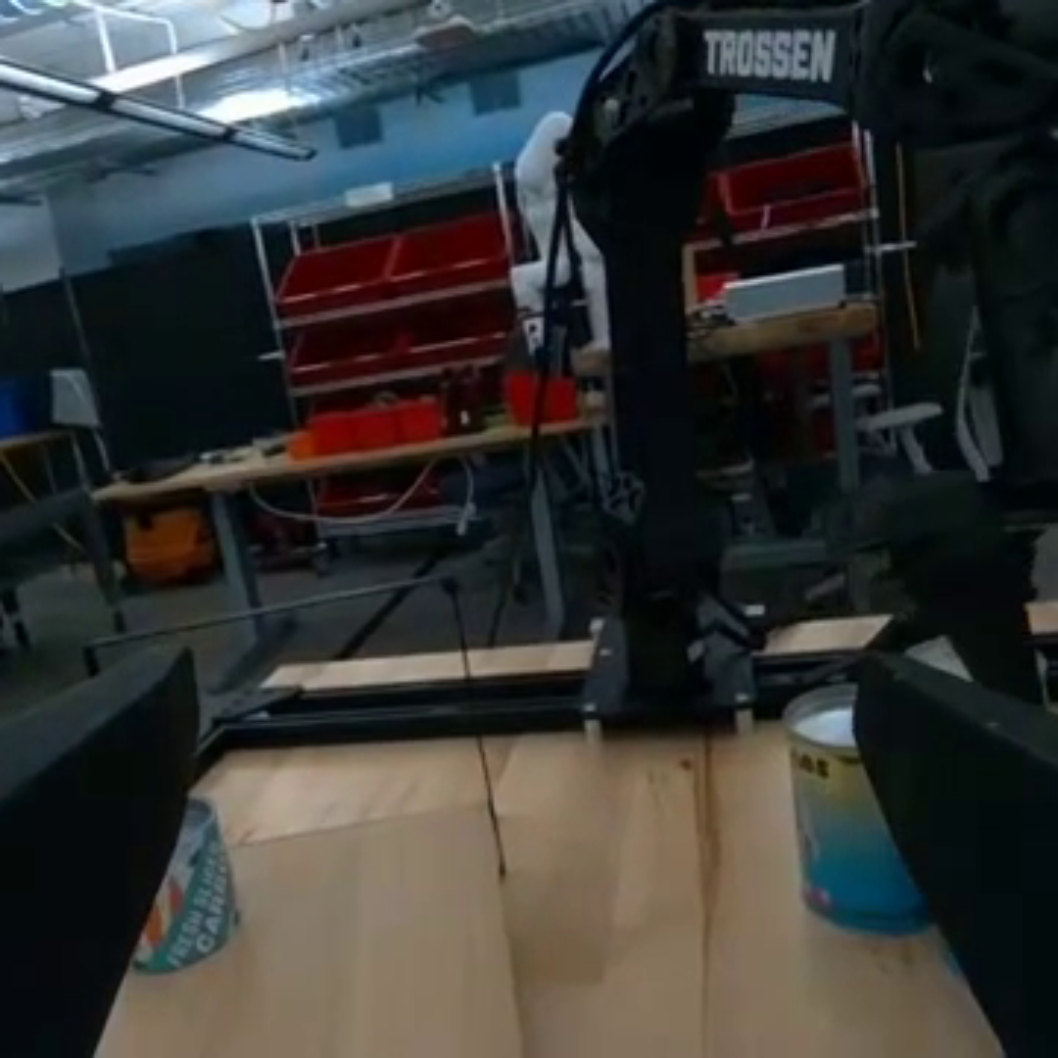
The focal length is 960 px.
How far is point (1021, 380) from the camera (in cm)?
33.0
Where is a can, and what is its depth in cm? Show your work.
Position in the image: (859, 891)
Edge pixels: (798, 698), (873, 930)
Size in pixels = √((873 − 798)² + (930 − 698)²) = 244 px
Real size ≈ 11.4 cm
Distance from the camera = focal length × real size ÷ size in pixels = 960 × 11.4 ÷ 244 = 44.9 cm
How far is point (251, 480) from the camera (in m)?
3.191
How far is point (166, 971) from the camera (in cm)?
43.8
